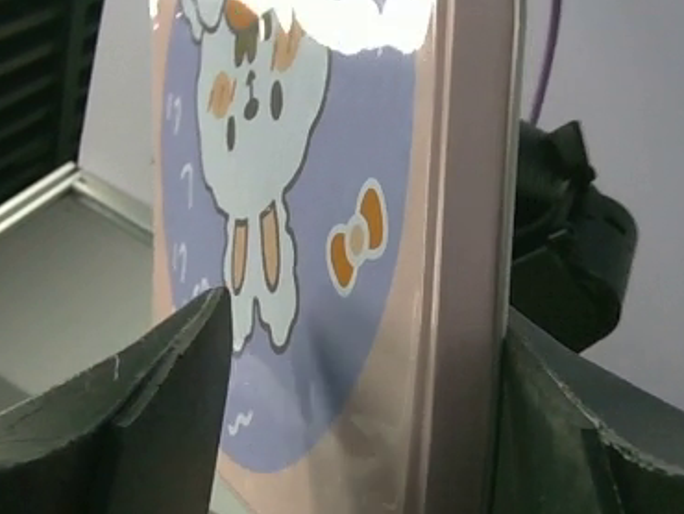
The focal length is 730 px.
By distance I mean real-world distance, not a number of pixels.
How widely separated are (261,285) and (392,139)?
0.060m

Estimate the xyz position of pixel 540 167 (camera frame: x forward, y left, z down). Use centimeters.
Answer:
(35.7, -9.9, -4.5)

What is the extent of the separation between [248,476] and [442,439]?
73mm

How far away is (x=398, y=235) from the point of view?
0.117m

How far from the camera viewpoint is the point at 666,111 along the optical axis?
63.0 centimetres

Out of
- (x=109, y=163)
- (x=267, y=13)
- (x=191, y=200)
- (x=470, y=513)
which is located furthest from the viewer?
(x=109, y=163)

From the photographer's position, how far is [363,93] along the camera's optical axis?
0.414ft

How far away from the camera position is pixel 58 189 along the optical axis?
3.339 ft

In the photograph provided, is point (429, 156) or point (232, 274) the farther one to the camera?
point (232, 274)

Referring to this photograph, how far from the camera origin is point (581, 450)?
0.252ft

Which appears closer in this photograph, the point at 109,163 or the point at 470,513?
the point at 470,513

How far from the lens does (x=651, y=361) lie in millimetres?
786

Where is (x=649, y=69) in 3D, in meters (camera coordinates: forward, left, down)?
(0.613, -0.266, -0.162)

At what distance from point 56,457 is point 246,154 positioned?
118mm

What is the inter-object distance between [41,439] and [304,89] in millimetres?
93

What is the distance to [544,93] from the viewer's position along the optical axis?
2.090ft

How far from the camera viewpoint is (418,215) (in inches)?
4.43

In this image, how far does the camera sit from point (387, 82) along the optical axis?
119 mm

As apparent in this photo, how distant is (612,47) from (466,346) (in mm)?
579

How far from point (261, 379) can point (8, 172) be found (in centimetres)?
351.8

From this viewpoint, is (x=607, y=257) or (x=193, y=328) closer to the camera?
(x=193, y=328)

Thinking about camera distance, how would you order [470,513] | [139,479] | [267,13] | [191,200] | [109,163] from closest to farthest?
[139,479]
[470,513]
[267,13]
[191,200]
[109,163]

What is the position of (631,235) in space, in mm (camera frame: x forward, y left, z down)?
(387, -155, -12)
